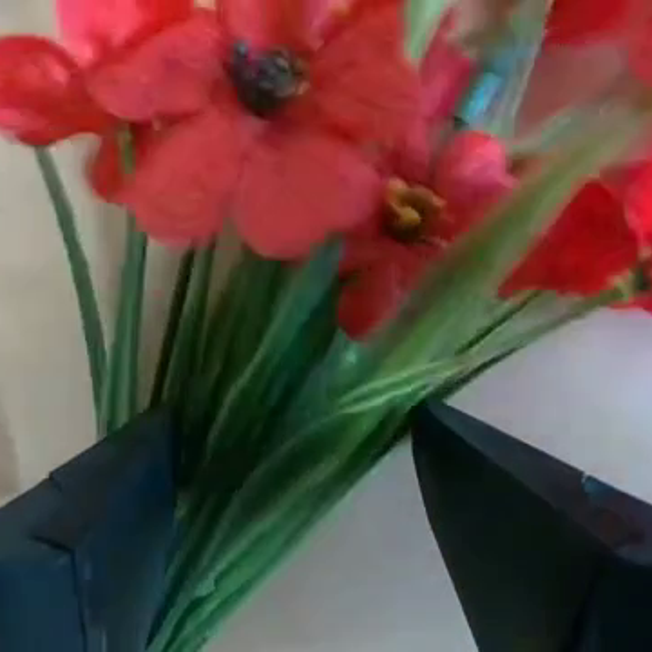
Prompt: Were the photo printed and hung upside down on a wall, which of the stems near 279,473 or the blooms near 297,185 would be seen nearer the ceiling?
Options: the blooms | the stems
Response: the stems

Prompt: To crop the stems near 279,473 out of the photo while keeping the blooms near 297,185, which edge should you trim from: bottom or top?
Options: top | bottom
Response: bottom

